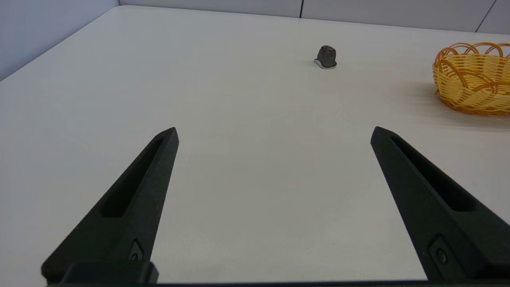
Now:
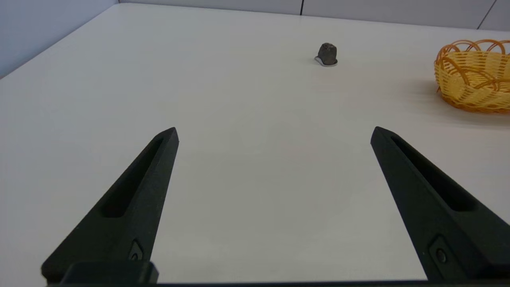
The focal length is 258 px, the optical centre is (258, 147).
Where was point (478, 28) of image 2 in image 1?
[476, 31]
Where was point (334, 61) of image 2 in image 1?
[334, 64]
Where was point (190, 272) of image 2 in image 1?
[189, 273]
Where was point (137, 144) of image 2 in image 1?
[137, 146]
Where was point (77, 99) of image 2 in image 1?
[77, 101]
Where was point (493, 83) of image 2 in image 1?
[491, 86]
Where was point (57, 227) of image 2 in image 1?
[56, 228]
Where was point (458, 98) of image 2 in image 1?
[456, 100]
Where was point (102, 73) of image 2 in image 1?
[103, 74]
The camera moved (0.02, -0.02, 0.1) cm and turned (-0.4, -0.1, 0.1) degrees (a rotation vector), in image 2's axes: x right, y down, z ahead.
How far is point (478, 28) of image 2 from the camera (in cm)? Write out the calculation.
Match in image 1: (476, 31)
Lens distortion: small
Without the rotation = (476, 31) rotated by (0.4, 0.1, -0.1) degrees = (477, 28)
Disparity in x = 477 - 478 = -1 px, too small to triangulate
Estimated depth ≈ 58.3 cm
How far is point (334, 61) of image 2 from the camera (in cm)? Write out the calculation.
Match in image 1: (334, 64)
Lens distortion: small
Without the rotation = (334, 64) rotated by (0.4, 0.1, -0.1) degrees = (335, 62)
Disparity in x = 335 - 334 = 1 px, too small to triangulate
Estimated depth ≈ 39.9 cm
